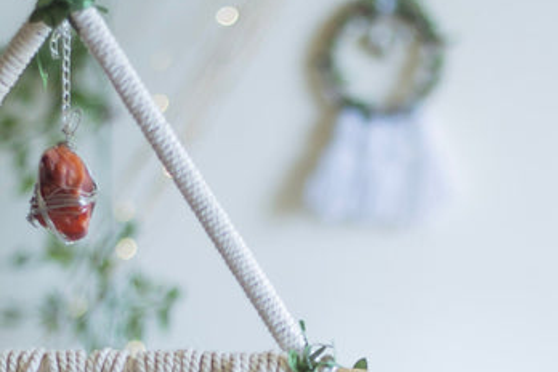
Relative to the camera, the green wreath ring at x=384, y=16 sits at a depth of 49.7 in.
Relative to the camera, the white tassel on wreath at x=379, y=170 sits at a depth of 49.8 in.
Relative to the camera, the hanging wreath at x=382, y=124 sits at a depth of 49.8 in.
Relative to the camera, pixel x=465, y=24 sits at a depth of 49.6 in.
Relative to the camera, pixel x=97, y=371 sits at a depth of 32.7 in.
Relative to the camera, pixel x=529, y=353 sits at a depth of 50.9 in.
